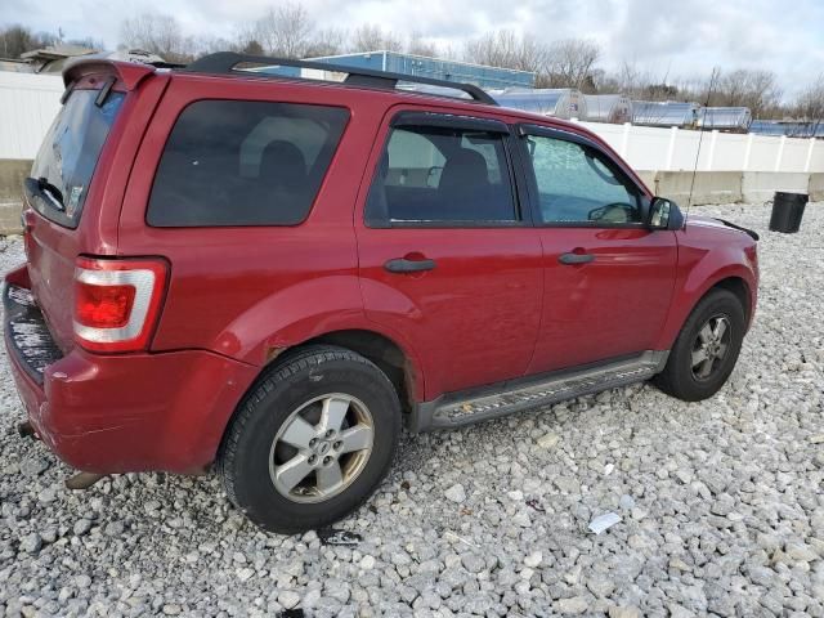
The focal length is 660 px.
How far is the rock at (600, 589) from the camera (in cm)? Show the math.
Edges: (586, 586), (614, 586)
True span ≈ 11.2 cm
Span in the image = 614 - 586 = 28 px
Depth = focal length * true span / span in the image = 660 * 11.2 / 28 = 264.0 cm
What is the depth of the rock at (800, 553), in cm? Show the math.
Edges: (785, 552), (818, 553)
True span ≈ 14.7 cm
Span in the image = sqrt((818 - 785)^2 + (553 - 552)^2) = 33 px
Depth = focal length * true span / span in the image = 660 * 14.7 / 33 = 294.0 cm
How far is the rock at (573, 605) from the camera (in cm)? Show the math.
Edges: (554, 609), (588, 603)
True span ≈ 13.4 cm
Span in the image = sqrt((588 - 554)^2 + (609 - 603)^2) = 35 px
Depth = focal length * true span / span in the image = 660 * 13.4 / 35 = 252.7 cm
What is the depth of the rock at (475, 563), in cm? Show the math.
Edges: (461, 563), (486, 563)
True span ≈ 10.4 cm
Span in the image = 486 - 461 = 25 px
Depth = focal length * true span / span in the image = 660 * 10.4 / 25 = 274.6 cm
